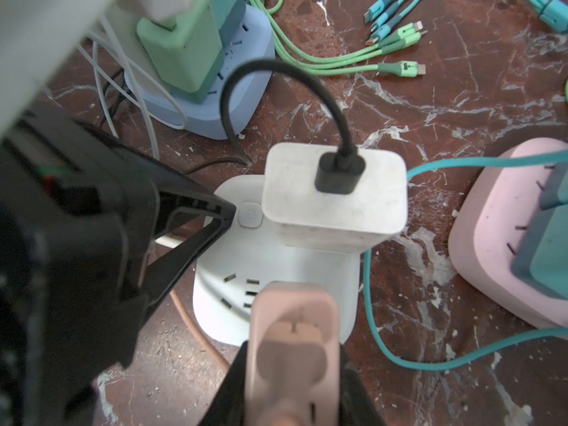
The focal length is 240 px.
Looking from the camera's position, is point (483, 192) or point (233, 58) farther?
point (233, 58)

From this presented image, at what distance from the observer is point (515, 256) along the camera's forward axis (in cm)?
13.5

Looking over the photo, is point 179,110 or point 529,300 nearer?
point 529,300

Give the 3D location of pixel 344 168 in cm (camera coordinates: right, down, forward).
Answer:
(1.9, -1.3, 7.8)

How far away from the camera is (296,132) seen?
19.5 centimetres

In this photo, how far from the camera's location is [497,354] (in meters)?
0.152

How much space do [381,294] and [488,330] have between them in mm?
70

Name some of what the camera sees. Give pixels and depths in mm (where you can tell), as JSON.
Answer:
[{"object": "white socket", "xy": [288, 262], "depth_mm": 143}, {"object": "pink plug", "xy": [293, 332]}]

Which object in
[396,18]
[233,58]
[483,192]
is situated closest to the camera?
[483,192]

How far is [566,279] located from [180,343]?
0.216 meters

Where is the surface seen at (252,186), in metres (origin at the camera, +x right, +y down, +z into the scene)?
(-0.020, -0.016, 0.155)

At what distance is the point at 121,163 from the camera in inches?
2.75

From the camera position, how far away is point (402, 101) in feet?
0.635

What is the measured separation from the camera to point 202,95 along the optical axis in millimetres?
164

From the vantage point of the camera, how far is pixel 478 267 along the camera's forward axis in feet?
0.457

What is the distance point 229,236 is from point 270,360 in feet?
0.315

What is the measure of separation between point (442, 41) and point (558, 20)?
0.276ft

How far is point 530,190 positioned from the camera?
14.2 centimetres
